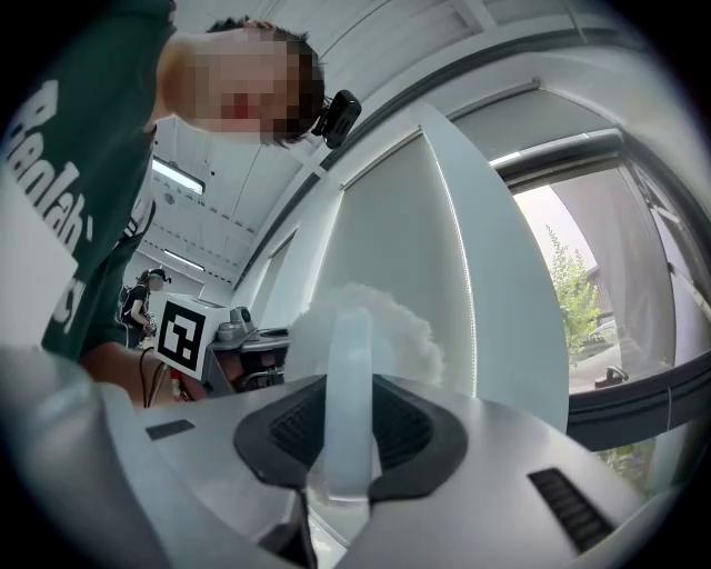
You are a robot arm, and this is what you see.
| sensor-to-point at column 366, row 137 distance (cm) | 94.9 |
| sensor-to-point at column 467, row 305 distance (cm) | 32.7 |
| sensor-to-point at column 471, row 371 distance (cm) | 26.6 |
| sensor-to-point at column 222, row 298 distance (cm) | 417.0 |
| sensor-to-point at column 250, row 212 distance (cm) | 202.7 |
| sensor-to-point at column 282, row 191 distance (cm) | 171.2 |
| the point at column 494, row 207 depth from viewpoint (cm) | 18.3 |
| the point at column 250, row 212 ↔ the point at column 366, row 137 distance (cm) | 189.4 |
